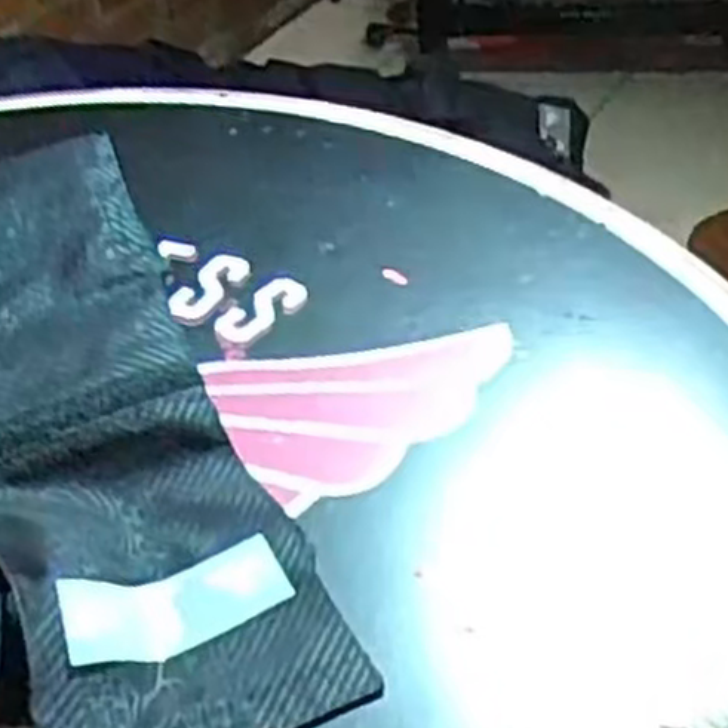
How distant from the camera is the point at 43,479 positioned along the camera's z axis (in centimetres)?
55.4

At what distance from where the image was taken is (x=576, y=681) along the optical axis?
47.5cm

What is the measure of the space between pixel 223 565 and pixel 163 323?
0.147 metres

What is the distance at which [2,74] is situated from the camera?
4.567 feet

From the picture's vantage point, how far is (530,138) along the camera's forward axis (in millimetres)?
1380

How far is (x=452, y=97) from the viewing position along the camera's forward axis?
1.365 m

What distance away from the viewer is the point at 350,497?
56.0 centimetres

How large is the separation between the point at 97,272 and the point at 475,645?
0.979 ft

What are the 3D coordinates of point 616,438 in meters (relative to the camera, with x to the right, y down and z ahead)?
(0.124, 0.037, 0.573)

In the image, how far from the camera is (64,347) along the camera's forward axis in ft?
1.961

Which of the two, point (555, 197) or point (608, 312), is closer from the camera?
point (608, 312)

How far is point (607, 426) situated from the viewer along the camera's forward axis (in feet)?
1.896

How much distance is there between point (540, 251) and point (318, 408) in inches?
6.85

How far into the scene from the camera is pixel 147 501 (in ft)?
1.830

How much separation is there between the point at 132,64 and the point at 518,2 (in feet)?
2.124

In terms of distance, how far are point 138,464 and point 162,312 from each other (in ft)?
0.320

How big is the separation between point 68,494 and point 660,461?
11.15 inches

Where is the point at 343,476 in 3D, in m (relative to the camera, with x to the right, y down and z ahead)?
(-0.010, 0.055, 0.572)

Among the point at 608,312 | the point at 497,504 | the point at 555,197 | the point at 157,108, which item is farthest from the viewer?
the point at 157,108

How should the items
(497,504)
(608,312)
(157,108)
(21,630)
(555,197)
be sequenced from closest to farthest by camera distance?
(21,630)
(497,504)
(608,312)
(555,197)
(157,108)

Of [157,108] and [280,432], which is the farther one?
[157,108]

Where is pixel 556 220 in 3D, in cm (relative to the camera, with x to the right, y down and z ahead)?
(11.7, -8.8, 70.6)
